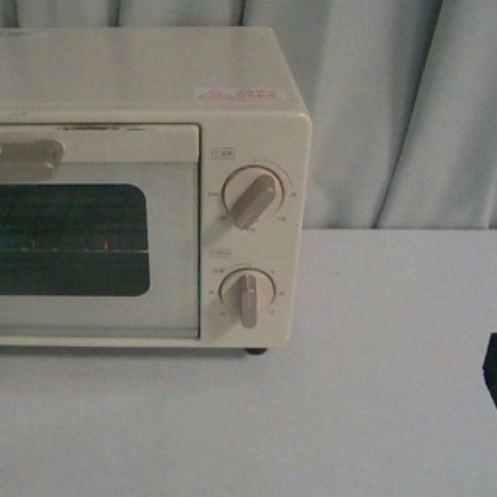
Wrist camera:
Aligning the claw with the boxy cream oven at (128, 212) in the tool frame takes 1.2 in left and 4.8 in down.
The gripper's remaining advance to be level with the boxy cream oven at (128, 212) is 10.5 in.
